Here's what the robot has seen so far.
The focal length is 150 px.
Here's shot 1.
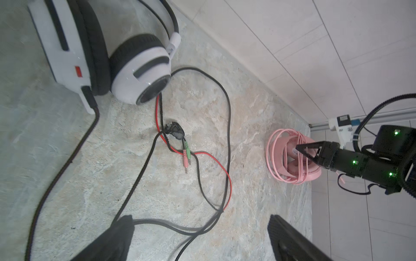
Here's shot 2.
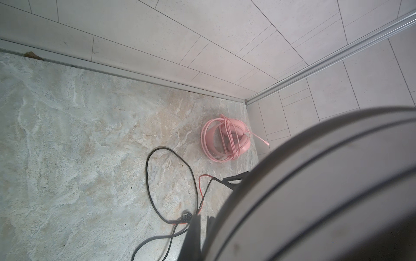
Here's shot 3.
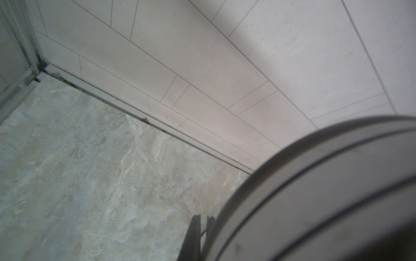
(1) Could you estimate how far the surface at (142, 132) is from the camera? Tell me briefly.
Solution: Roughly 454 millimetres.
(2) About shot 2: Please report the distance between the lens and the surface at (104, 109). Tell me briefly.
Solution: Somewhere near 385 millimetres.
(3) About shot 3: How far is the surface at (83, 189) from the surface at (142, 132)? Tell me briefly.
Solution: Roughly 193 millimetres.
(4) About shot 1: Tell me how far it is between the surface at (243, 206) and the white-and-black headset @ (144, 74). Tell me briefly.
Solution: Just about 381 millimetres.
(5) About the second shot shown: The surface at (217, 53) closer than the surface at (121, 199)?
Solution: No
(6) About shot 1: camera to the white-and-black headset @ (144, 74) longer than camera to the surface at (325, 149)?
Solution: No
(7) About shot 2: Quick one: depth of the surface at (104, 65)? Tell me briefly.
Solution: That's 422 millimetres.
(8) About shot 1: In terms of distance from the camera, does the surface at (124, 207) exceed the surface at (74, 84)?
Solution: Yes
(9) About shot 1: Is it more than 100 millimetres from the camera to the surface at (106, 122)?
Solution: Yes
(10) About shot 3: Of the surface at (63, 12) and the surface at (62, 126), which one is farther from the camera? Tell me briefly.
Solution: My answer is the surface at (62, 126).
